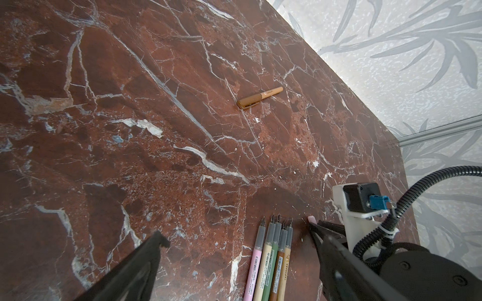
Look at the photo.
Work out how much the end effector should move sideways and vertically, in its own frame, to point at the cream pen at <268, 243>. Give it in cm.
4.5 cm to the right, then 14.3 cm down
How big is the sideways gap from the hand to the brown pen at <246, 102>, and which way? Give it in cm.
1.6 cm to the right
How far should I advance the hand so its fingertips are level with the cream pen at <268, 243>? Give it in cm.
10.5 cm
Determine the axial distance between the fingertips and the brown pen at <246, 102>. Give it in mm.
248 mm
